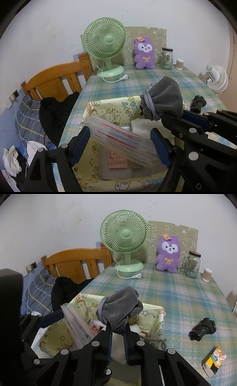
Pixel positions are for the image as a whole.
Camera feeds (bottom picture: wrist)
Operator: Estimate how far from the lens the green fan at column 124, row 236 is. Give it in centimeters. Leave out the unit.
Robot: 38.1
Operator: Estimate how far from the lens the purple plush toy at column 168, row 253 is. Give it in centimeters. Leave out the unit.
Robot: 45.5
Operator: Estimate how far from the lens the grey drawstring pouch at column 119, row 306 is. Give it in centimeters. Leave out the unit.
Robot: 11.0
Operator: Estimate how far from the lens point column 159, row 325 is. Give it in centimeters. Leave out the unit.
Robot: 14.3
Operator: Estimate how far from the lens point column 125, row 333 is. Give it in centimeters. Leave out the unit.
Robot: 9.2
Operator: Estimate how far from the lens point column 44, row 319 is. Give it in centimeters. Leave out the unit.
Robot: 11.5
